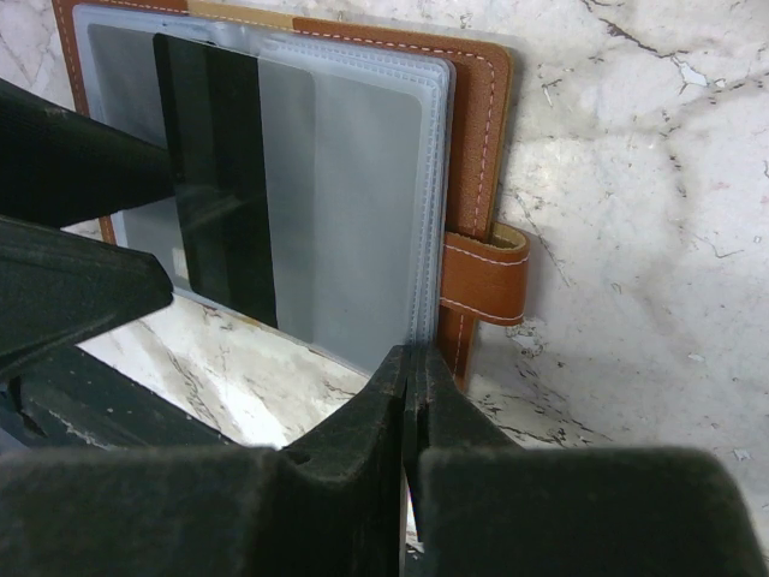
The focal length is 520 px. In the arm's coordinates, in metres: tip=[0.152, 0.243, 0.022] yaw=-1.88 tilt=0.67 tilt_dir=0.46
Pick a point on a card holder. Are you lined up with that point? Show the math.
Card holder: pixel (482, 287)
Going straight down, the gripper lands at: (434, 338)
Gap right in the image ~ 0.020 m
Gap up in the image ~ 0.025 m
Image right, in the arm's axes = (cos(yaw), sin(yaw)) = (cos(-1.88), sin(-1.88)) = (-0.304, -0.953)
Image up, in the arm's axes = (-sin(yaw), cos(yaw)) = (0.953, -0.304)
Move = gap right * image right + gap up * image up = 0.020 * (-0.304, -0.953) + 0.025 * (0.953, -0.304) = (0.018, -0.027) m
Goal = tip + move = (0.152, 0.243) + (0.018, -0.027) = (0.170, 0.216) m
Distance to move = sqrt(0.018**2 + (-0.027)**2) = 0.032 m
Lined up (within 0.02 m)? 0.032 >= 0.02, so no
